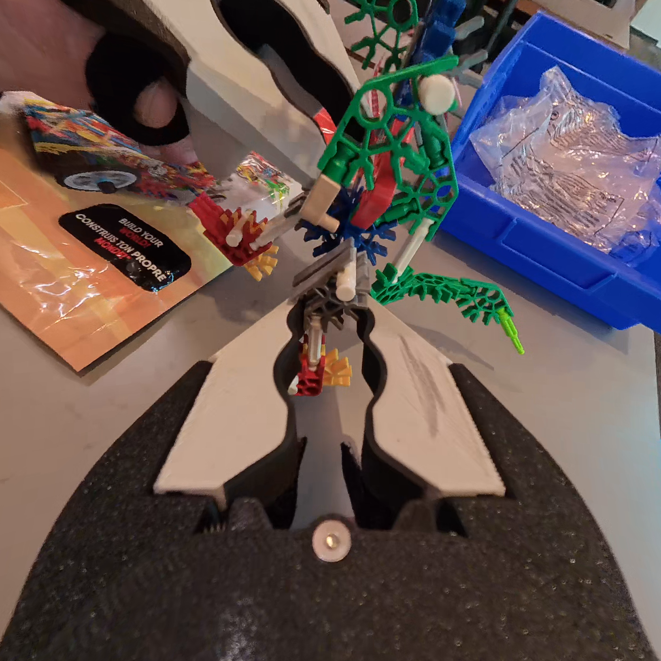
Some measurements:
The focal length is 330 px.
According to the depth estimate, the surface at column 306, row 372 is 5.5 in from the camera.
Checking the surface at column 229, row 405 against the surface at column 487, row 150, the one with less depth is the surface at column 229, row 405.
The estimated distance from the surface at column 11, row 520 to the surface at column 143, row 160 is 8.5 in.
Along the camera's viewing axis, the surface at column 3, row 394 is 5.7 in out.
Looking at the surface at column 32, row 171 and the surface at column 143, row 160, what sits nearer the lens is the surface at column 32, row 171.
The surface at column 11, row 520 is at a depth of 4.9 in.
